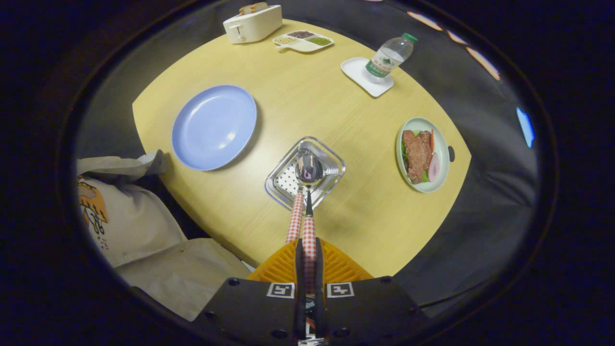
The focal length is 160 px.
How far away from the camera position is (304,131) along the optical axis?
0.303 meters

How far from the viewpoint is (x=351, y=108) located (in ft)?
1.009

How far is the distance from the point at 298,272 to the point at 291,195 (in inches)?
8.17

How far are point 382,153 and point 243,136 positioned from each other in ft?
0.958

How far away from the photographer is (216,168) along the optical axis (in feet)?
0.868

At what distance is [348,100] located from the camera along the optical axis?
30.6 cm

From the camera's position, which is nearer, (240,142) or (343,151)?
(240,142)

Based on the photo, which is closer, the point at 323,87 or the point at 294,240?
the point at 294,240

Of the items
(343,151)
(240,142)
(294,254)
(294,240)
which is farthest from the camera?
(343,151)

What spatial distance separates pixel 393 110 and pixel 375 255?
41.6 cm

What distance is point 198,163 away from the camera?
0.890 feet

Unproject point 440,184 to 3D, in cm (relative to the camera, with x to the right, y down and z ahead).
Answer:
(33.0, 1.5, 30.0)

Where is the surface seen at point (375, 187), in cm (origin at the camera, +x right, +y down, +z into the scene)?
(13.8, 2.1, 31.9)

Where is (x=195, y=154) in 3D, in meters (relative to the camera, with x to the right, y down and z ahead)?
(-0.254, -0.064, 0.275)

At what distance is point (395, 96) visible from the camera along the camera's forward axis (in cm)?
31.3

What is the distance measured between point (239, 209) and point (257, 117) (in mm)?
221

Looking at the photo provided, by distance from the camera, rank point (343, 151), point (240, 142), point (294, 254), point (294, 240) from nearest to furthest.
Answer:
point (294, 254)
point (294, 240)
point (240, 142)
point (343, 151)

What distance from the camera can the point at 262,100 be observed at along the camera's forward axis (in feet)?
0.965

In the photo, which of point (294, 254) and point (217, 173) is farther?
point (217, 173)

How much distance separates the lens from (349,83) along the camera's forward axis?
0.999ft

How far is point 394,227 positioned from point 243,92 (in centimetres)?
49.2

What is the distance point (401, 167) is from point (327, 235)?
23.1 centimetres

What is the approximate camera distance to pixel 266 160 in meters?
0.299
